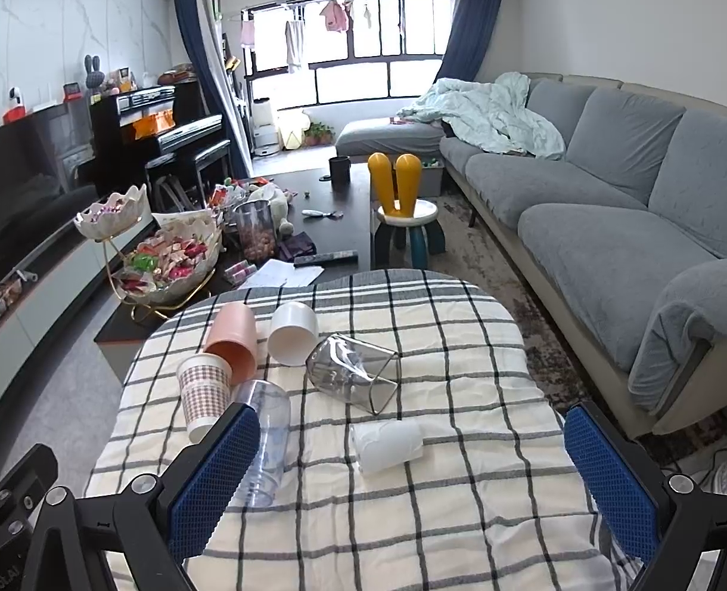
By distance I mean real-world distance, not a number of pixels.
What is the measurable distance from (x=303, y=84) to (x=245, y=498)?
4844 mm

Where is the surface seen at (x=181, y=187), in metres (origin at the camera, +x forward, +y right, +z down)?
(2.461, -1.400, -0.806)

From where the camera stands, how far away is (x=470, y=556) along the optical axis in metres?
0.25

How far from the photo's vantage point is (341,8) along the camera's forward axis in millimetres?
3020

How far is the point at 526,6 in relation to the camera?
2249 millimetres

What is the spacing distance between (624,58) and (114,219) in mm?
2391

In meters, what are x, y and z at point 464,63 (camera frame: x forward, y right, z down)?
(2.755, 0.843, -2.110)

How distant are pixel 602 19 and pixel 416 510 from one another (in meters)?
2.59

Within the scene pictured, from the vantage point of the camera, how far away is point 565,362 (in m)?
1.05

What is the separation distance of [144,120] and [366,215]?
1953 mm

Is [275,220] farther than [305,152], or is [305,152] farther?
[305,152]

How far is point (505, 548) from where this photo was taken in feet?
0.81

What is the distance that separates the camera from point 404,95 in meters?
4.26

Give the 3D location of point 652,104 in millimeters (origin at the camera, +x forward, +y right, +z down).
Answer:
(1070, 1225, -864)

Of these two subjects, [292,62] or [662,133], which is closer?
[662,133]

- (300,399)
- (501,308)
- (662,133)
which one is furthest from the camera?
(662,133)

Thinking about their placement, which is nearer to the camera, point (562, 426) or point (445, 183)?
point (562, 426)

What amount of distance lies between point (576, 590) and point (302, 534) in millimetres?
250

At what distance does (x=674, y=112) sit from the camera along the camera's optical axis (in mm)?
951

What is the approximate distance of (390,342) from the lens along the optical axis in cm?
49.3

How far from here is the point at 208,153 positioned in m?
2.61

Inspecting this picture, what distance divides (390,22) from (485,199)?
3.70 meters

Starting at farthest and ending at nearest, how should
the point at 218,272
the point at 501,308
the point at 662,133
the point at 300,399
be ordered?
the point at 662,133 > the point at 218,272 > the point at 501,308 > the point at 300,399
